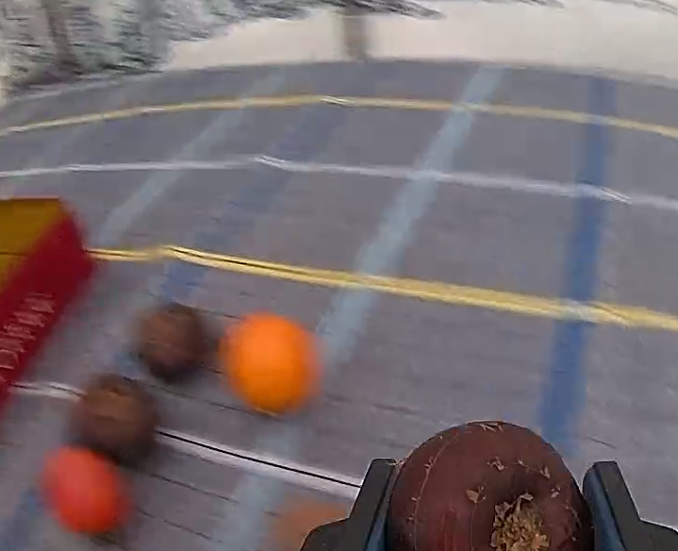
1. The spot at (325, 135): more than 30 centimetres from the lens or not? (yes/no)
Yes
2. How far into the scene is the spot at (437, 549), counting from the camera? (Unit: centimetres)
Roughly 8.9 centimetres.
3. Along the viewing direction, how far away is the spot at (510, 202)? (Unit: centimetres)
Close to 33.0 centimetres.
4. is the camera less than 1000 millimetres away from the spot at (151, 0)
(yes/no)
Yes
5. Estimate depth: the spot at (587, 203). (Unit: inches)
Roughly 12.5 inches.
